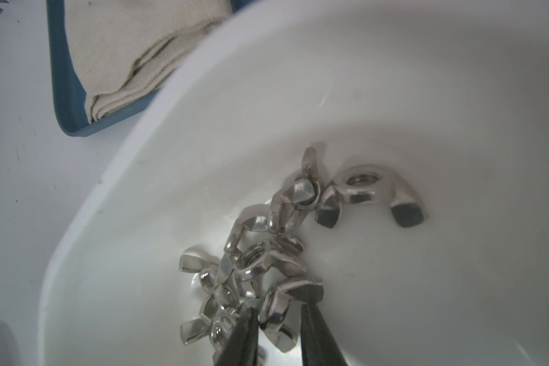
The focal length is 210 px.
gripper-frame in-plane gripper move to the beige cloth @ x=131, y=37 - left by 76 mm, then up by 107 mm
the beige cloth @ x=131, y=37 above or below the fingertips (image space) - above
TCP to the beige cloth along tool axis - 76 mm
